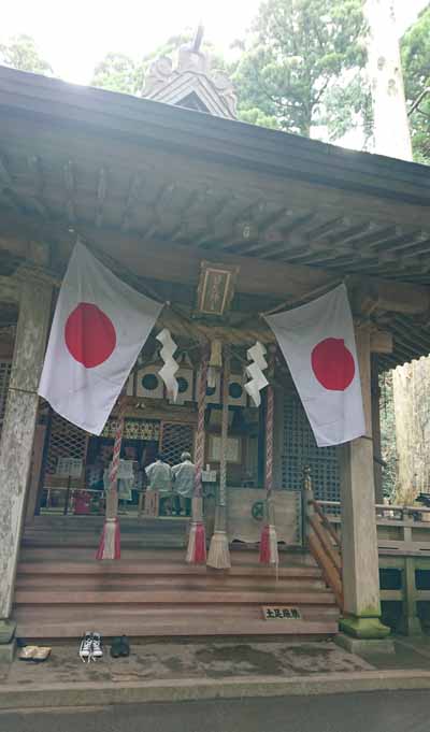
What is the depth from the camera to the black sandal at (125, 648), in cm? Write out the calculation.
Opposite edges: (125, 636), (125, 657)
Actual size across the line of sight ≈ 20.8 cm
Size in the image = 657 − 636 = 21 px
Focal length ≈ 470 px
Distance from the camera = focal length × actual size / size in the image = 470 × 20.8 / 21 = 465.5 cm
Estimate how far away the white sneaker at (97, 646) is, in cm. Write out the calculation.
Opposite edges: (98, 632), (96, 660)
Actual size across the line of sight ≈ 26.2 cm
Size in the image = √((98 − 96)² + (660 − 632)²) = 28 px
Distance from the camera = focal length × actual size / size in the image = 470 × 26.2 / 28 = 439.8 cm
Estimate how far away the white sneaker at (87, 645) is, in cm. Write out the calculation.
Opposite edges: (88, 632), (85, 661)
Actual size across the line of sight ≈ 28.3 cm
Size in the image = √((88 − 85)² + (661 − 632)²) = 29 px
Distance from the camera = focal length × actual size / size in the image = 470 × 28.3 / 29 = 458.7 cm
